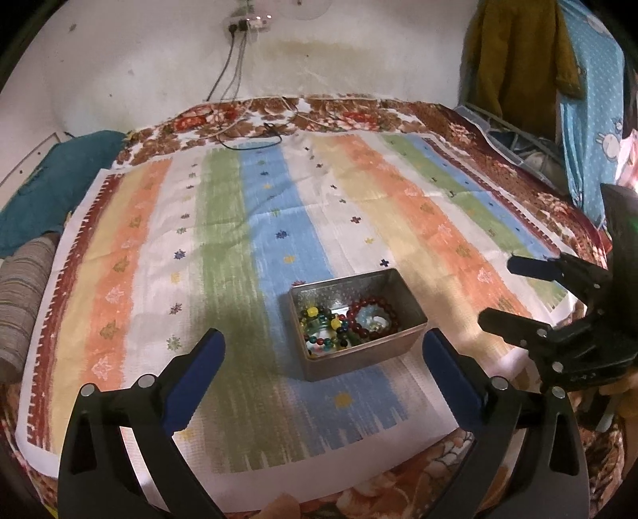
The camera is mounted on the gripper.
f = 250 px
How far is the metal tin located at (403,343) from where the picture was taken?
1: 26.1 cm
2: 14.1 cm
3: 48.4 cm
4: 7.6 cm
1: 26.1 cm
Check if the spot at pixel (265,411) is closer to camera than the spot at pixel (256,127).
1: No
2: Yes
2: Yes
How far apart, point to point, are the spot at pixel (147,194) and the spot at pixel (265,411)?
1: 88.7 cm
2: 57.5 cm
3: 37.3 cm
2: 57.5 cm
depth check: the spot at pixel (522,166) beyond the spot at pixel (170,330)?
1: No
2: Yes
2: Yes
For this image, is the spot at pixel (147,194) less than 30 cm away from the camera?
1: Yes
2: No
2: No
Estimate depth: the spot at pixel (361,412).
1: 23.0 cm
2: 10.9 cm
1: 23.0 cm
